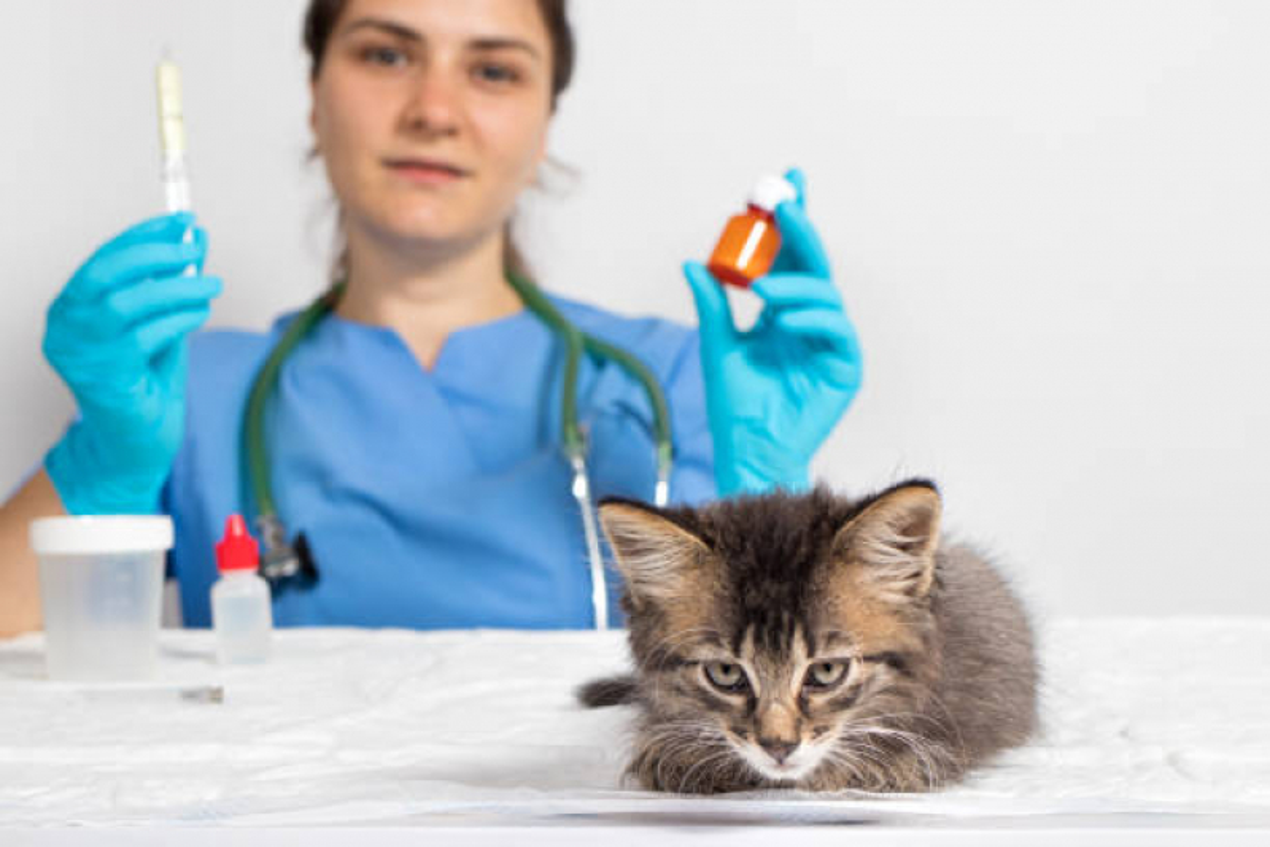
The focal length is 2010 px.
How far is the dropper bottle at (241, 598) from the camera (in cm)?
79.6
